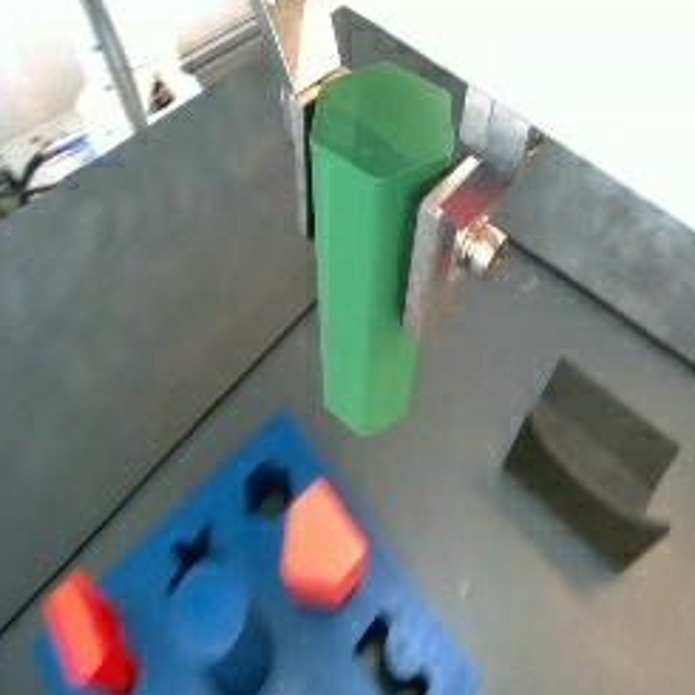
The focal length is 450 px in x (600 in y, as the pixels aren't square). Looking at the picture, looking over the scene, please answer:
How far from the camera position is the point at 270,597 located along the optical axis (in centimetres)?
33.4

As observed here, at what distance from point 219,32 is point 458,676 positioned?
982 mm

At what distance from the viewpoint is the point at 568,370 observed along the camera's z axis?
458 millimetres

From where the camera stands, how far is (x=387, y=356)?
0.162 m

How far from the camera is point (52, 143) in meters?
0.594

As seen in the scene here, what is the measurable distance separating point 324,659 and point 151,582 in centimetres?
14.0

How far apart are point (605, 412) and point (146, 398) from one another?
45.2 cm

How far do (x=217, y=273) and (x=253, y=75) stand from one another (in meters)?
0.172

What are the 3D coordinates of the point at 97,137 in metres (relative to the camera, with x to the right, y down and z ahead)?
(-0.323, -0.204, 0.569)

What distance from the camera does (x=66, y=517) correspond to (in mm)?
385

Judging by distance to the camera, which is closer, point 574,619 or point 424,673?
point 424,673

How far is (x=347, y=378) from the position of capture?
173 mm

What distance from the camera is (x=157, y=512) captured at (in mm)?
416

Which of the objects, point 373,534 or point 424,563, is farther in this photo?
point 424,563

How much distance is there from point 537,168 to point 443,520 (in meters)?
0.366

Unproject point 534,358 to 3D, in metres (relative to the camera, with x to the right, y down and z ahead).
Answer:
(0.214, 0.010, 0.507)

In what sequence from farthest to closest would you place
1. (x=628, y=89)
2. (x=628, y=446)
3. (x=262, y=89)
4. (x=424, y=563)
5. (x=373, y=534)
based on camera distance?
(x=262, y=89), (x=628, y=446), (x=424, y=563), (x=373, y=534), (x=628, y=89)

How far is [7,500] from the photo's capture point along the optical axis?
360 mm

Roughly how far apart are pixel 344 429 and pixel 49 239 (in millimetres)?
298

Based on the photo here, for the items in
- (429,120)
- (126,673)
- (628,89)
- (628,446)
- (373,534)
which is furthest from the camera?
(628,446)

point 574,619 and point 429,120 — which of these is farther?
point 574,619

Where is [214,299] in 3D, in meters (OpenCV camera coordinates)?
(-0.139, -0.038, 0.463)

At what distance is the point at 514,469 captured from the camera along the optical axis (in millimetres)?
431
